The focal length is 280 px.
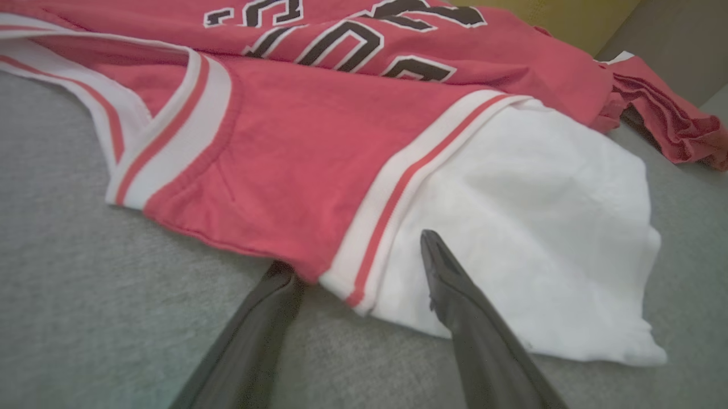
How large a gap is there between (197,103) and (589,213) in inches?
6.51

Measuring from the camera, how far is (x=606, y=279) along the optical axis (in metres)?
0.107

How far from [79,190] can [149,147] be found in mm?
27

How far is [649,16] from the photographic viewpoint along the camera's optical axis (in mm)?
532

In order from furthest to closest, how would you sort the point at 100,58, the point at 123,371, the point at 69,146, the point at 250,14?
the point at 250,14
the point at 100,58
the point at 69,146
the point at 123,371

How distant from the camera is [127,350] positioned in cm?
6.7

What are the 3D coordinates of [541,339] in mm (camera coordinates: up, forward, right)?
(-44, 99, 64)

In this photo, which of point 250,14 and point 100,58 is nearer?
point 100,58

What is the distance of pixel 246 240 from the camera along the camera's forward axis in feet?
0.297

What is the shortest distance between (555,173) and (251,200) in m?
0.119

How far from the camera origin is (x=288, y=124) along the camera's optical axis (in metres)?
0.121

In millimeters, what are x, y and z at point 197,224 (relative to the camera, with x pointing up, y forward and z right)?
(-2, 93, -56)

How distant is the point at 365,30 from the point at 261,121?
0.071 metres

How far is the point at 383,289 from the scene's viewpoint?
0.094 meters

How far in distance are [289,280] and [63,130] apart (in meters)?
0.114

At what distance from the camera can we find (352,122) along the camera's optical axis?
128 mm

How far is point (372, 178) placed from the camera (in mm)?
113

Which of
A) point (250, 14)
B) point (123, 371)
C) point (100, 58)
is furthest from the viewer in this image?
point (250, 14)

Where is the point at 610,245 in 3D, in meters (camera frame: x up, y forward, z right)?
(-0.011, 0.105, 0.095)

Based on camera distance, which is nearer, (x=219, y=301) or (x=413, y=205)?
(x=219, y=301)

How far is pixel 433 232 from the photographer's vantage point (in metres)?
0.102

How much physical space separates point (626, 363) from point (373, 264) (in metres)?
0.103

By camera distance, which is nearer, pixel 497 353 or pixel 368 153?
pixel 497 353
